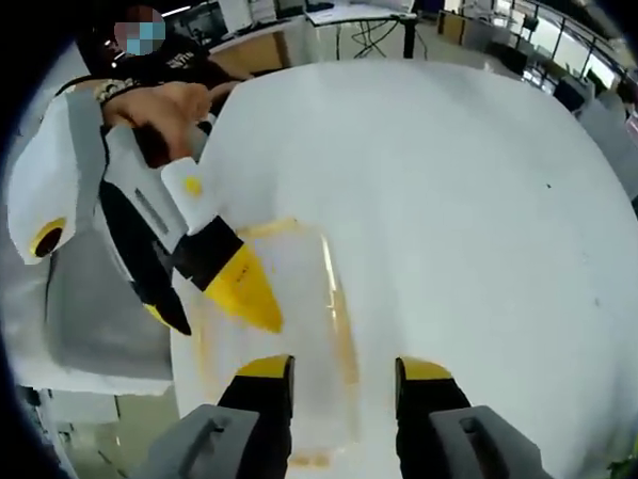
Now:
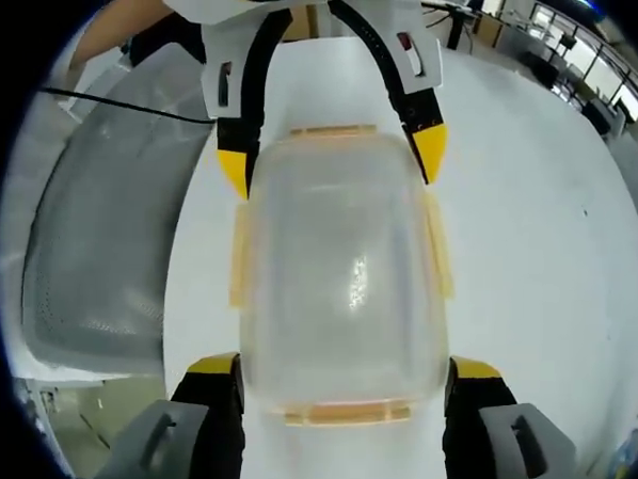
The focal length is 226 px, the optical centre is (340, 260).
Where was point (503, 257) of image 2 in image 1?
[453, 238]
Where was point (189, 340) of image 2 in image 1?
[191, 342]
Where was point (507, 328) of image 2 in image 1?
[467, 301]
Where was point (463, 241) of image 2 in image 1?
[410, 230]
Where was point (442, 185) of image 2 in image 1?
[388, 186]
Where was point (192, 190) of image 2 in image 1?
hidden
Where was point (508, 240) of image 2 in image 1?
[457, 222]
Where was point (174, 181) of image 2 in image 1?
hidden
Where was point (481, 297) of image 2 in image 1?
[434, 275]
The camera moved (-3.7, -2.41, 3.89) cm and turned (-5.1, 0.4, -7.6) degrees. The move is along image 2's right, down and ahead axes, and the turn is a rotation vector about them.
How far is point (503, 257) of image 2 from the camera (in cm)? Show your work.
Same point in image 1: (453, 238)
Lens distortion: too large to triangulate
Depth by eye ≈ 18.1 cm
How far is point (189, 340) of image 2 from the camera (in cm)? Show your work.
Same point in image 1: (191, 342)
Lens distortion: too large to triangulate
Depth by eye ≈ 16.9 cm
